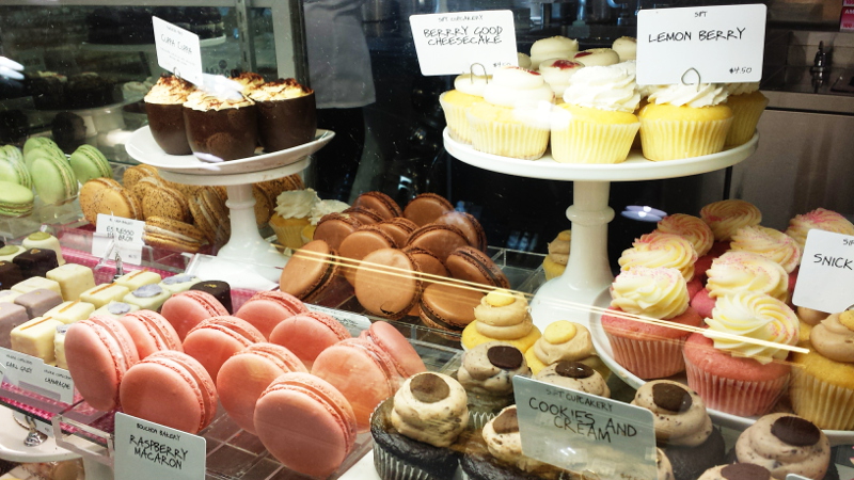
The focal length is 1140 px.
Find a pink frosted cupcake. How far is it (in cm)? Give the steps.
Location: (740, 357)
Endpoints: (717, 409), (768, 296)
Span in the image = √((768 - 717)² + (409 - 296)²) = 124 px
Actual span ≈ 8.5 cm
Distance from the camera = focal length · actual span / span in the image = 1140 · 8.5 / 124 = 78.1 cm
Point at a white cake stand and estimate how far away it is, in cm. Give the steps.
Location: (589, 216)
Endpoints: (532, 301), (758, 134)
Span in the image = √((758 - 532)² + (301 - 134)²) = 281 px
Actual span ≈ 23.7 cm
Distance from the camera = focal length · actual span / span in the image = 1140 · 23.7 / 281 = 96.1 cm
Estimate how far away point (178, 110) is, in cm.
113.1
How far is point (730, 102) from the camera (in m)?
0.880
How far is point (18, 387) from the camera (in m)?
0.998
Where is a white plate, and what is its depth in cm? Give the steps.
Location: (230, 168)
Endpoints: (131, 155), (334, 136)
Span in the image = √((334 - 131)² + (155 - 136)²) = 204 px
Actual span ≈ 20.1 cm
Distance from the camera = focal length · actual span / span in the image = 1140 · 20.1 / 204 = 112.3 cm
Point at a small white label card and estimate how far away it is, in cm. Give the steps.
Location: (464, 42)
Endpoints: (415, 44), (515, 40)
Span in the image = √((515 - 415)² + (44 - 40)²) = 100 px
Actual span ≈ 8.2 cm
Distance from the camera = focal length · actual span / span in the image = 1140 · 8.2 / 100 = 93.5 cm
